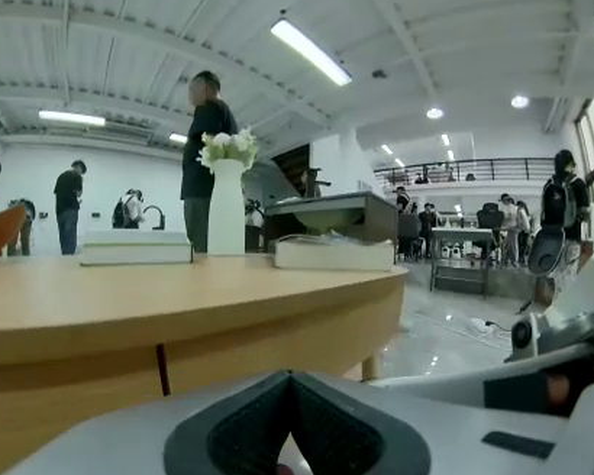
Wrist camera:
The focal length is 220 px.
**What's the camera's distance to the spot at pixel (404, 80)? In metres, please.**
The spot at pixel (404, 80) sits 2.592 metres from the camera.

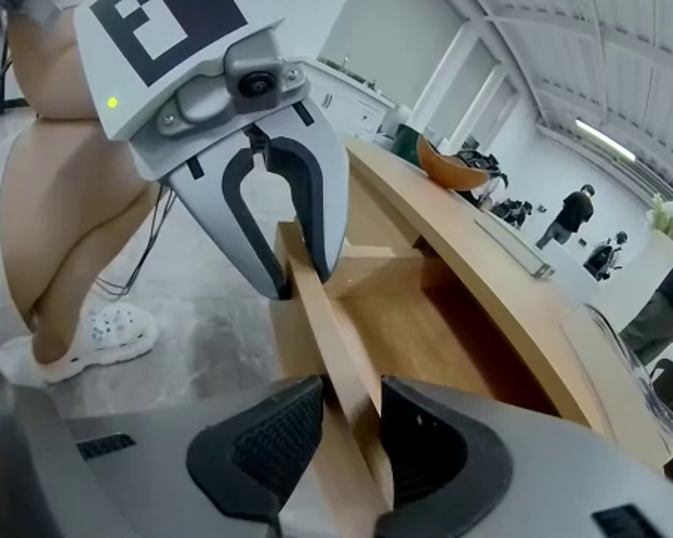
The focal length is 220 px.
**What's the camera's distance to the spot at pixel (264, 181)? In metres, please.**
The spot at pixel (264, 181) sits 1.237 metres from the camera.

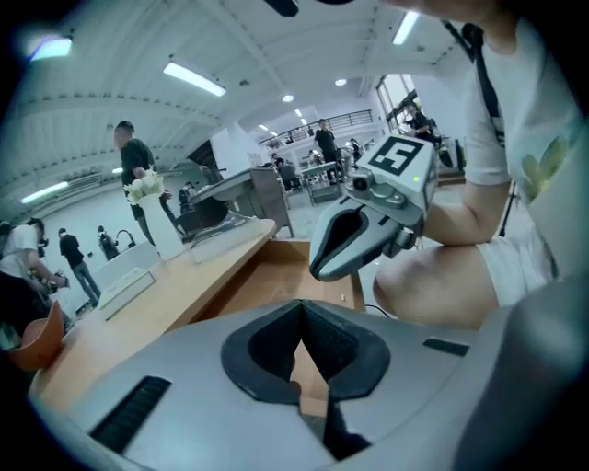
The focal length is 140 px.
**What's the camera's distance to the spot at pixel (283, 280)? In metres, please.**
The spot at pixel (283, 280) sits 0.326 metres from the camera.

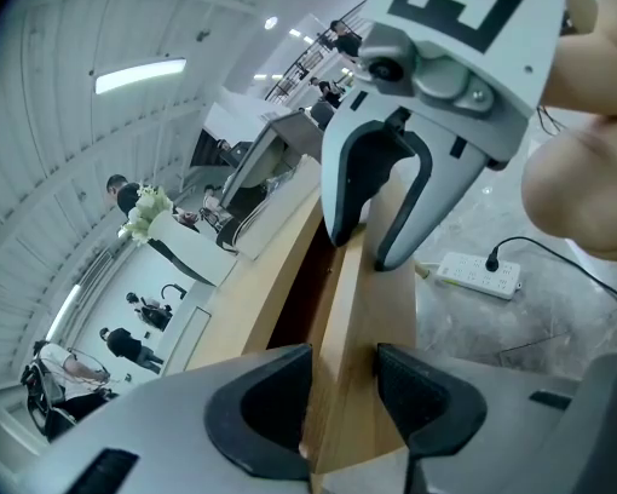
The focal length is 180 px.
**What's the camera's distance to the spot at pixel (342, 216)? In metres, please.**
The spot at pixel (342, 216) sits 0.127 metres from the camera.

